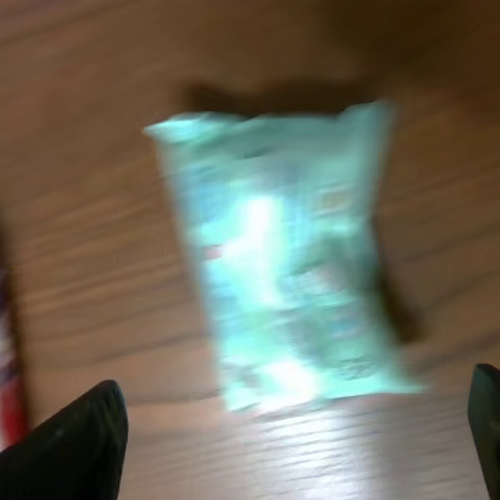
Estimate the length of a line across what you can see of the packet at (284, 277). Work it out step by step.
Physical span ~ 10.8 cm
Edges: (267, 116), (299, 404)
Apparent span = sqrt((299 - 267)**2 + (404 - 116)**2) = 290 px
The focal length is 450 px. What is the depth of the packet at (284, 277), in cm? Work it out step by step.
Distance = focal length * physical span / apparent span = 450 * 10.8 / 290 = 16.8 cm
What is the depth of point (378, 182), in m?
0.181
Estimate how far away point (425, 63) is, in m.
0.169
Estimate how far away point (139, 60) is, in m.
0.186
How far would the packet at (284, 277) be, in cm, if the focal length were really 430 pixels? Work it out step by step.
Distance = focal length * physical span / apparent span = 430 * 10.8 / 290 = 16.0 cm
